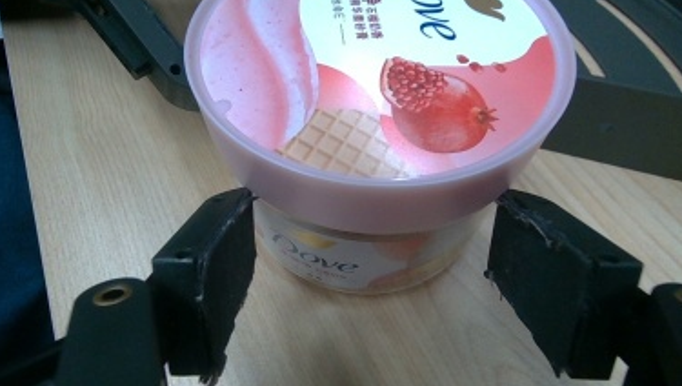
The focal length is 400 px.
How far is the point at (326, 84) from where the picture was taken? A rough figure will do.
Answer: 8 cm
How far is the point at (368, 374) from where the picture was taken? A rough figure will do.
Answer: 12 cm
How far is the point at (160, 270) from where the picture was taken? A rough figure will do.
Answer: 6 cm
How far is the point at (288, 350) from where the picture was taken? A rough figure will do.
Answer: 13 cm
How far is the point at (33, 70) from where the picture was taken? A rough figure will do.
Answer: 20 cm
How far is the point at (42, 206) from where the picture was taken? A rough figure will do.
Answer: 15 cm
